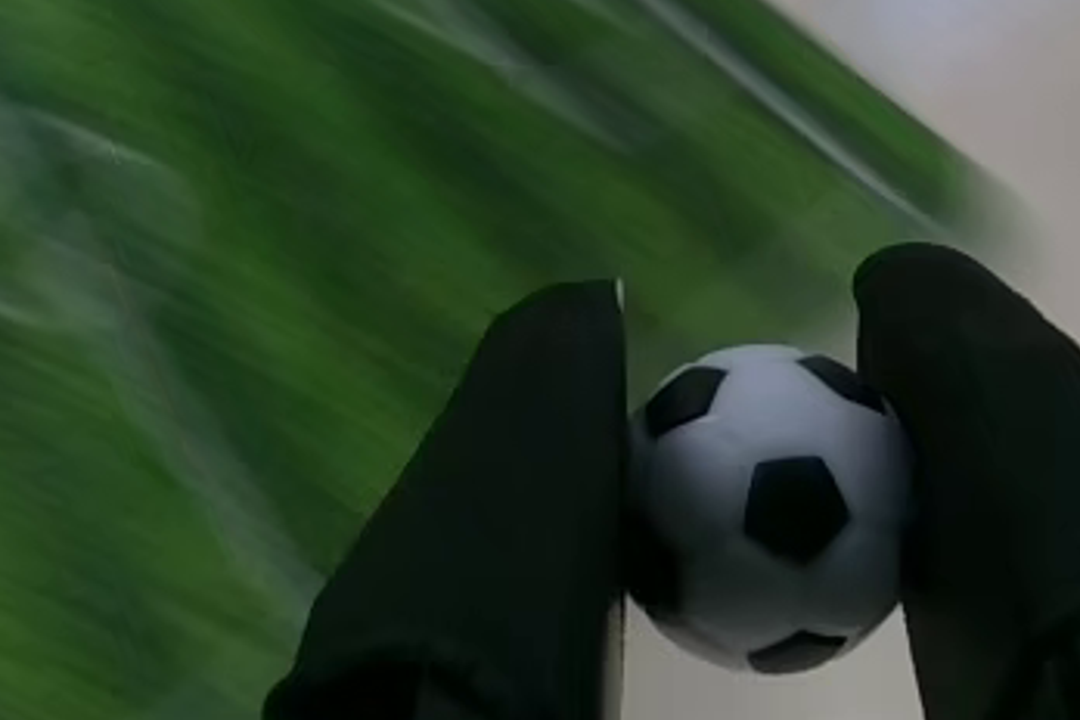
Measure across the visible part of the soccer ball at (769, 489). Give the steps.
Physical size ≈ 2.1 cm
Edge pixels: (769, 346), (769, 671)
Size in the image = 671 - 346 = 325 px
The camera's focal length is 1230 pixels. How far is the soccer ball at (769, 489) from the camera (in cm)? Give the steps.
Depth = focal length · physical size / size in the image = 1230 · 2.1 / 325 = 7.9 cm
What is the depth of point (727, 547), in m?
0.076
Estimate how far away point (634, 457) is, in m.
0.081
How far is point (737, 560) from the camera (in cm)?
7.6
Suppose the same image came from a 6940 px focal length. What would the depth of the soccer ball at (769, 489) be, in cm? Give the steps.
Depth = focal length · physical size / size in the image = 6940 · 2.1 / 325 = 44.8 cm
